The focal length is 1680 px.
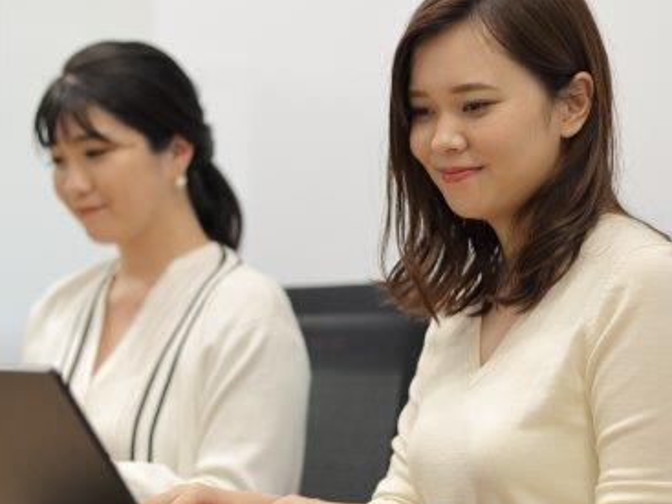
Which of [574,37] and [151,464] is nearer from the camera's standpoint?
[574,37]

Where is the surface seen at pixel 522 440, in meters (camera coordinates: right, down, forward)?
(0.21, 0.21, 1.90)

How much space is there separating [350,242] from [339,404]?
36.4 inches

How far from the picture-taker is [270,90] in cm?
398

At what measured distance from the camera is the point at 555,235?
6.49 ft

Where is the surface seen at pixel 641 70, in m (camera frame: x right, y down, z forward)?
(0.53, -0.31, 2.92)

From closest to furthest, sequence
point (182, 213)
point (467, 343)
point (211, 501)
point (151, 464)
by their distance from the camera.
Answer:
point (211, 501)
point (467, 343)
point (151, 464)
point (182, 213)

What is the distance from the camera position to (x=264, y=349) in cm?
274

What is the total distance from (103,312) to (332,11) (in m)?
1.04

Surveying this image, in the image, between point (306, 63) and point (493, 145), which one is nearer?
point (493, 145)

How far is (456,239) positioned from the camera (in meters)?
2.19

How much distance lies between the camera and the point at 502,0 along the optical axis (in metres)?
2.00

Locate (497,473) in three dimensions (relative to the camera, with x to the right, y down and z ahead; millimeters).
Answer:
(182, 250, 1912)

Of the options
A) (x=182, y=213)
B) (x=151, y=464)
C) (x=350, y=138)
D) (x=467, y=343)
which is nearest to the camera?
(x=467, y=343)

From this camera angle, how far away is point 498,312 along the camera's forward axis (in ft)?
6.92

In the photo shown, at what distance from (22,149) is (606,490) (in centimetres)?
381

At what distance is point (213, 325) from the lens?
2822 mm

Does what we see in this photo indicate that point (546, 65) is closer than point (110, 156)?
Yes

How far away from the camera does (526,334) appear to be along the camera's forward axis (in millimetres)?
1984

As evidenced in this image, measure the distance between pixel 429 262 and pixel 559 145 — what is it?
0.84ft

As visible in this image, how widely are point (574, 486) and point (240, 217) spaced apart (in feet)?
4.63

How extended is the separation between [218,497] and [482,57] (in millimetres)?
615

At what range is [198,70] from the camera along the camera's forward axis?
4263 millimetres
